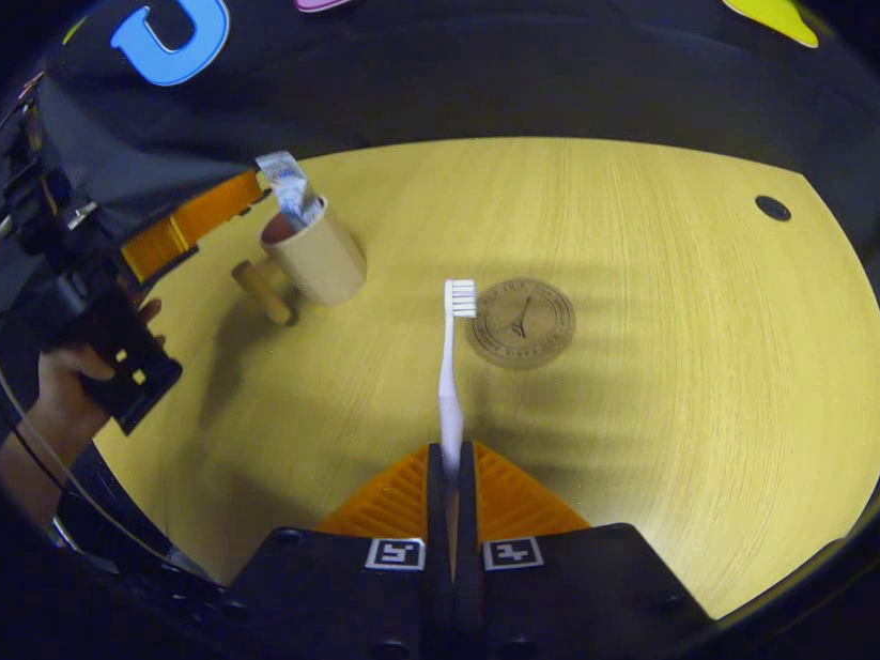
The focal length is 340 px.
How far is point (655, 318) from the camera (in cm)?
25.0
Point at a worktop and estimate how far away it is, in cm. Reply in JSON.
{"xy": [660, 387], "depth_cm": 21.3}
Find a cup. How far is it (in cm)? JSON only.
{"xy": [318, 254], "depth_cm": 30.5}
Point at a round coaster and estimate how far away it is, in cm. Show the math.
Position in the image: (523, 323)
Edge pixels: (472, 323), (574, 323)
Size in the image = 574 − 472 = 102 px
True size ≈ 8.9 cm
Depth = focal length × true size / size in the image = 340 × 8.9 / 102 = 29.7 cm
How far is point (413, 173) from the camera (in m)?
0.498
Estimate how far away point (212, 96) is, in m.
0.428
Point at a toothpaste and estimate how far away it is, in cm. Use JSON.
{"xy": [286, 189], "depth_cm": 26.5}
